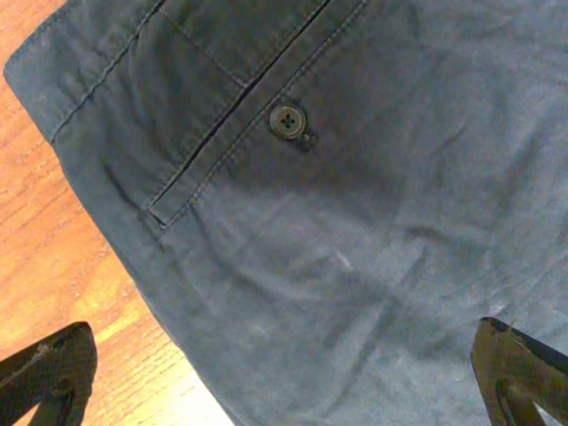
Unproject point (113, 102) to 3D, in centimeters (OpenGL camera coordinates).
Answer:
(-7.6, 4.9, -17.0)

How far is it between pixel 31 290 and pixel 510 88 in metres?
0.239

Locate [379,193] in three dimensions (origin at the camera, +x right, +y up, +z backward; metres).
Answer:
(0.040, 0.008, -0.163)

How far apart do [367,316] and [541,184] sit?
88mm

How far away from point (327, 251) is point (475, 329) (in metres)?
0.069

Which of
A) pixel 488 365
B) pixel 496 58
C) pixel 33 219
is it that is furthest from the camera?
pixel 33 219

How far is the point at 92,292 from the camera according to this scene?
19.0cm

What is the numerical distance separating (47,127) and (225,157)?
0.278ft

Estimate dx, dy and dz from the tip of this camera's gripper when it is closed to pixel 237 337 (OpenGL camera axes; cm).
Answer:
(-2.0, -2.2, -7.7)

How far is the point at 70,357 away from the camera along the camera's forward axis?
0.087 m

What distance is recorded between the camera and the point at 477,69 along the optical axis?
0.155 m

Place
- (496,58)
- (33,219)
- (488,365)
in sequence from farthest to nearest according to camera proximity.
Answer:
1. (33,219)
2. (496,58)
3. (488,365)

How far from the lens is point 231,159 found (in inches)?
6.60

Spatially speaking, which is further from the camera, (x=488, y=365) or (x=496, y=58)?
(x=496, y=58)

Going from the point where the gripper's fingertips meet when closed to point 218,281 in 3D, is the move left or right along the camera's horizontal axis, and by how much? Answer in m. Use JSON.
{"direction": "left", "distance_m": 0.028}

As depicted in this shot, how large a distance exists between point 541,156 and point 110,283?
0.658 ft

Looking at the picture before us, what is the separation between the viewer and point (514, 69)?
0.153 meters

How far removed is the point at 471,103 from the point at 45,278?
214 millimetres

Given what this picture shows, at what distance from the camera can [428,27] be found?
0.157m

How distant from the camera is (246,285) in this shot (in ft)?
0.560

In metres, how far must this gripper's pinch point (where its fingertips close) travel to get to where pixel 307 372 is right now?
0.083

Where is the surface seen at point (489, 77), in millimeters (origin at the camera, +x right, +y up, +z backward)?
(83, 55, -155)

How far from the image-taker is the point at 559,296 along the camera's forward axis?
0.508 ft

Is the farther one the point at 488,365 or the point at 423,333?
the point at 423,333

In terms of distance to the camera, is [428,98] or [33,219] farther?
[33,219]

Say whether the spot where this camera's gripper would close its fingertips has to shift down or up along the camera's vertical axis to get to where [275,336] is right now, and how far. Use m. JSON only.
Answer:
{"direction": "down", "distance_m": 0.020}

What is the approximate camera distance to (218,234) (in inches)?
6.73
